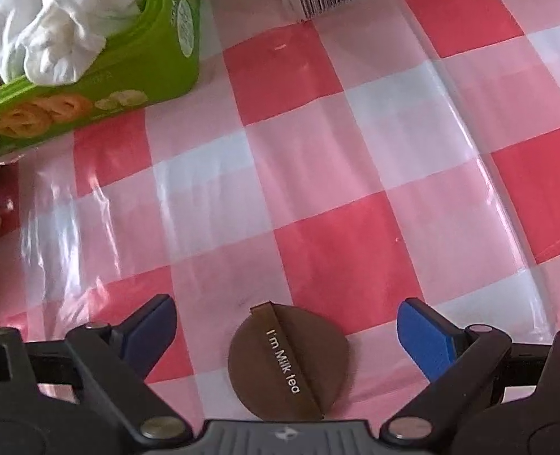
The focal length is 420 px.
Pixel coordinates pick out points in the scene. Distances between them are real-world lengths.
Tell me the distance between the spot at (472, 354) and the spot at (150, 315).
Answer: 8.4 centimeters
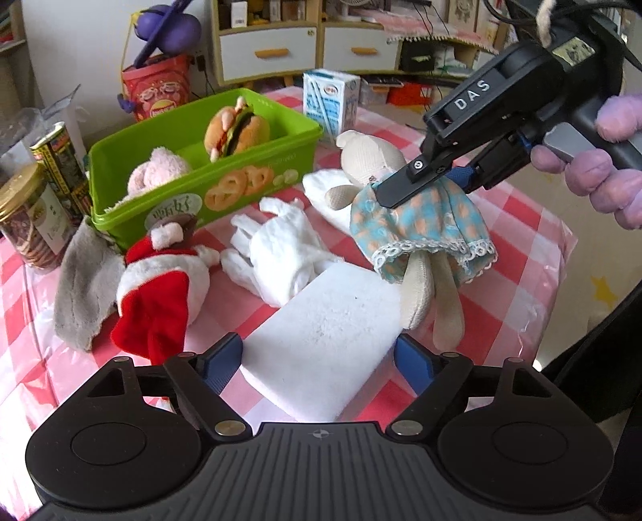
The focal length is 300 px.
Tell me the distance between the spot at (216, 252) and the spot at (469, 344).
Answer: 22.8 centimeters
